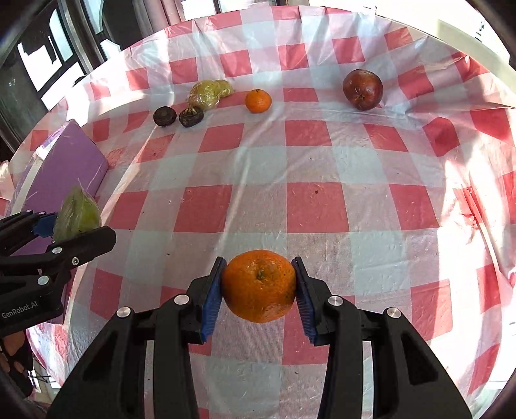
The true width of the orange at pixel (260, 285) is 39 mm.
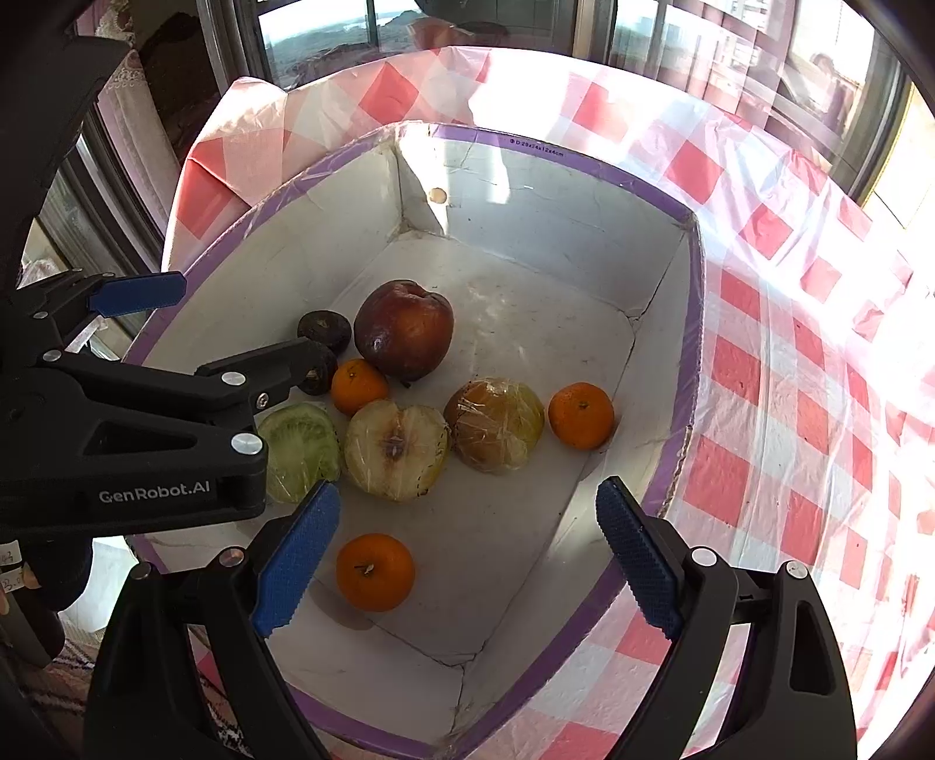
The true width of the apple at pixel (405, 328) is 64 mm.
